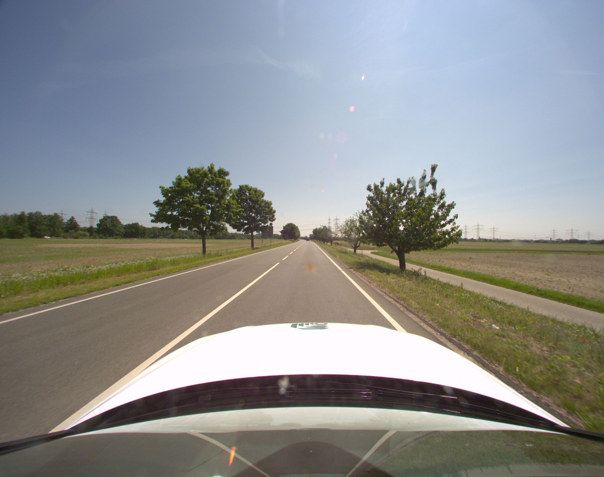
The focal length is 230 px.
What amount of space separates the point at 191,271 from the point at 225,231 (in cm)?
1417

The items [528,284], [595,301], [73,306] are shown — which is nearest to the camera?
[73,306]

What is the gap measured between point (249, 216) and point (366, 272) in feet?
91.6

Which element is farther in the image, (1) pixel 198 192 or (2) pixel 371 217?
(1) pixel 198 192

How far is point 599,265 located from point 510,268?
39.1 ft

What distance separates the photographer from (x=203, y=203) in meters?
20.7

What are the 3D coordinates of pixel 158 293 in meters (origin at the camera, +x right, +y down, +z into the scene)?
(-4.21, 1.59, 6.43)

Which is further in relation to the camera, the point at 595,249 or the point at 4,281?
the point at 595,249

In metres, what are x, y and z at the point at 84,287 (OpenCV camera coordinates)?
(-7.35, 1.63, 7.47)

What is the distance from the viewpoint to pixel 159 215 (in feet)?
60.3

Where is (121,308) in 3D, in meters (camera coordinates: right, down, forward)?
(-4.10, 1.56, 5.01)

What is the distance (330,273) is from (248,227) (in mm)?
27124

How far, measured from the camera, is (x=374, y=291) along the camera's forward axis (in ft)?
21.1

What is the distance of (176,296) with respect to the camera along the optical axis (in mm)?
6148

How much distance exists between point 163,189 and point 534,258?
4618 centimetres

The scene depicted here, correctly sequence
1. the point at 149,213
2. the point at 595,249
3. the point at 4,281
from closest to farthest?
the point at 4,281 → the point at 149,213 → the point at 595,249

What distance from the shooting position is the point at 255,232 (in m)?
36.9

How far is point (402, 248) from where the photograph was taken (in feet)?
42.9

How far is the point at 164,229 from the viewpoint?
2011cm

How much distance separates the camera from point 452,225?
38.1 ft

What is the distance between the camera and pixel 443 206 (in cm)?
1179

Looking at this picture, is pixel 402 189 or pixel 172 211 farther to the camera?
pixel 172 211

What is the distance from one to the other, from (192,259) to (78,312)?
1139cm
